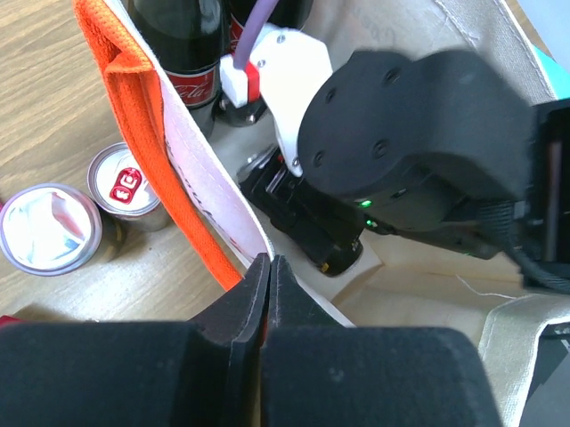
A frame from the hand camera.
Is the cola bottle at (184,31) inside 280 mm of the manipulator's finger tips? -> Yes.
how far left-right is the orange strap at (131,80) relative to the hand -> For the orange strap at (131,80): 57 mm to the left.
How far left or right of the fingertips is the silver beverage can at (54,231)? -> I'd say 131 mm to the left.
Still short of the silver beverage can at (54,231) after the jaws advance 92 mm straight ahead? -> No.
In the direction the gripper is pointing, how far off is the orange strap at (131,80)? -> 51 mm ahead.
